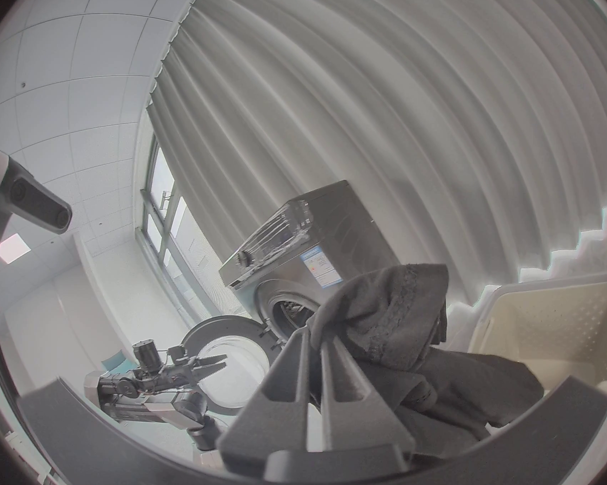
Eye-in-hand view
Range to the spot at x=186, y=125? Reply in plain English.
113.7 centimeters, roughly.

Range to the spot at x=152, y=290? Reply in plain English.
309.4 centimeters, roughly.

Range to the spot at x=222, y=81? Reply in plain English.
82.8 centimeters, roughly.

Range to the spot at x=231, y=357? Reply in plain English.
65.6 centimeters, roughly.

